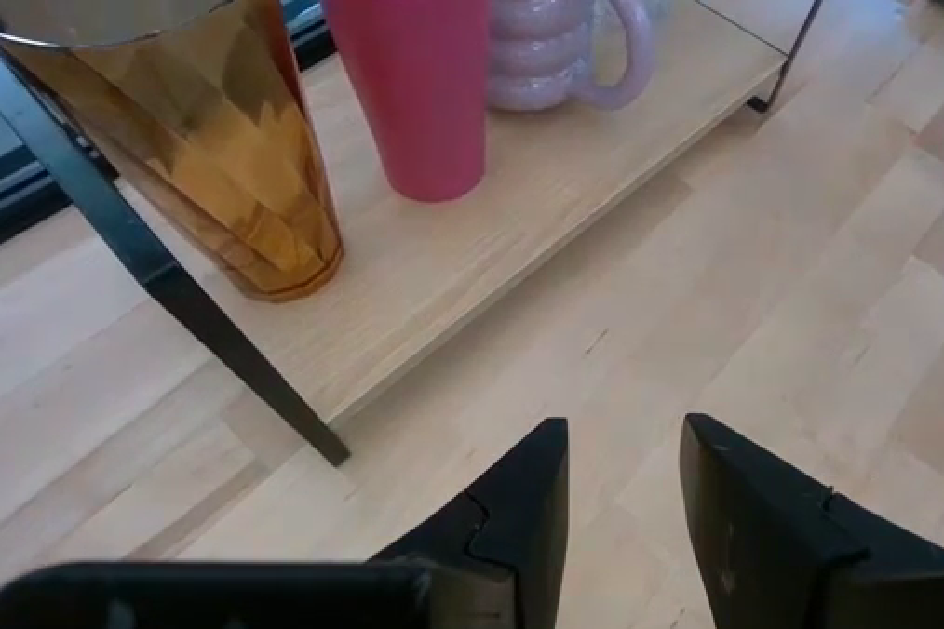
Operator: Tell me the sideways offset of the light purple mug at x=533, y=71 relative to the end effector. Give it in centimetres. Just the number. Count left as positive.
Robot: +2.5
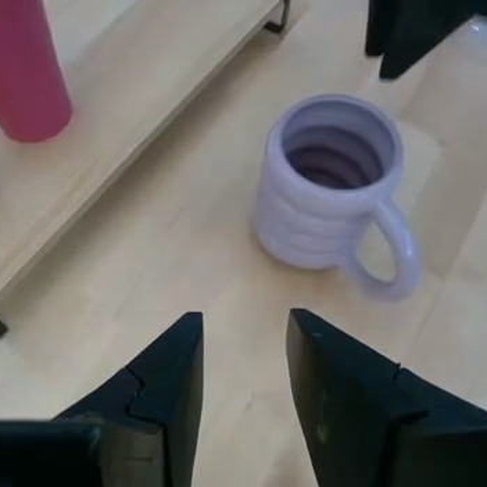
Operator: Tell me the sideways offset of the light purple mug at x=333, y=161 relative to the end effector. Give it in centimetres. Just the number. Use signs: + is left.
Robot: -8.9
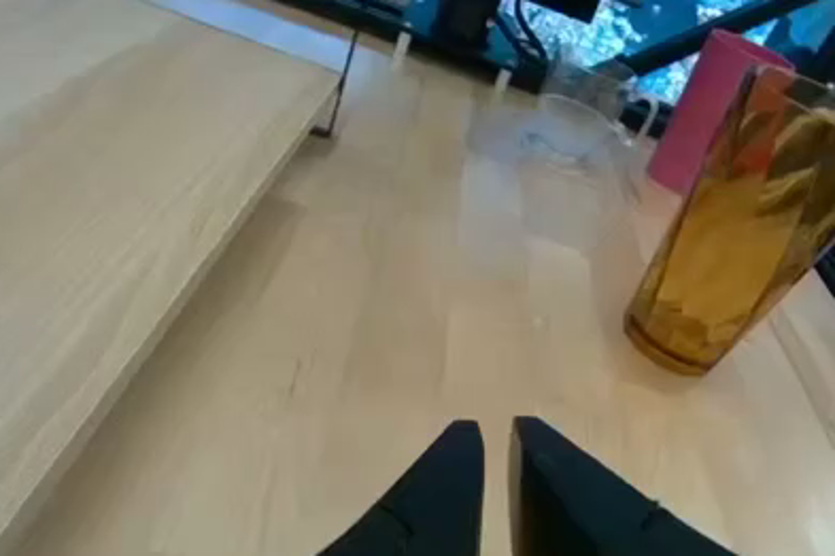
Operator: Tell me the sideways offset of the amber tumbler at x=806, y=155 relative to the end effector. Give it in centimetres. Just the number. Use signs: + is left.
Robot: -16.3
